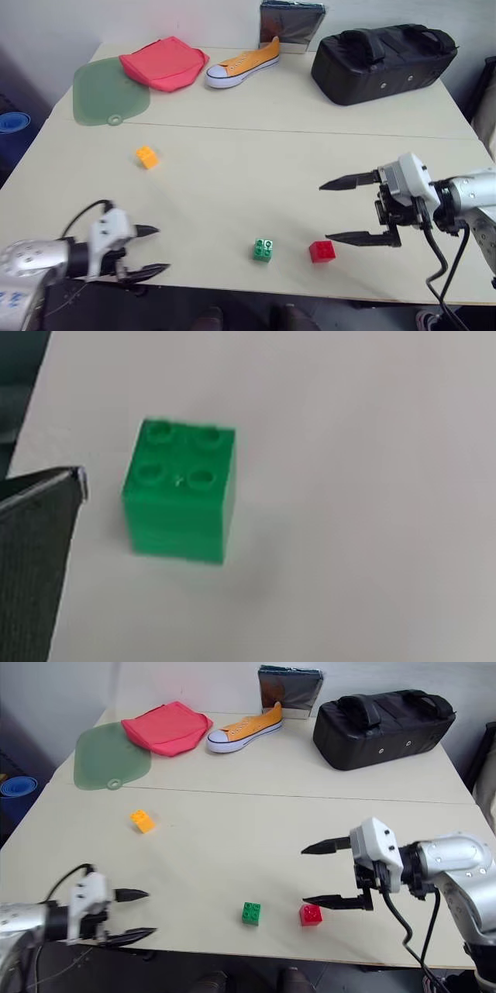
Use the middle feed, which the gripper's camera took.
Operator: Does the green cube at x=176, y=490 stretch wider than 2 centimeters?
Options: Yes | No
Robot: Yes
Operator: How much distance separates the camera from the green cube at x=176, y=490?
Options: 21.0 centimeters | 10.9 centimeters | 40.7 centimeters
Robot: 21.0 centimeters
